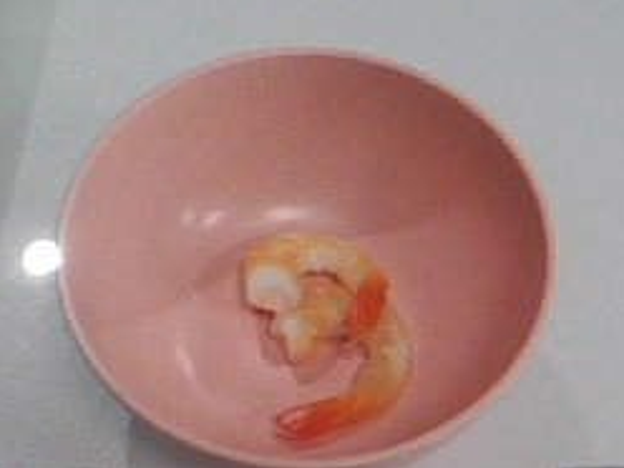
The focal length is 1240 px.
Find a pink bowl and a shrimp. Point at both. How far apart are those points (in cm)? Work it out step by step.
Pink bowl: pixel (343, 144), depth ~ 38.0 cm
Shrimp: pixel (376, 391), depth ~ 35.5 cm
Gap across the image ~ 7.3 cm
Depth gap = 38.0 - 35.5 = 2.5 cm
Straight-line distance = sqrt(gap across the image**2 + depth gap**2) = sqrt(7.3**2 + 2.5**2) = 7.7 cm
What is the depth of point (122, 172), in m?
0.35
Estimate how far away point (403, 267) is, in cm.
37.6
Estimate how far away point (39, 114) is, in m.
0.43
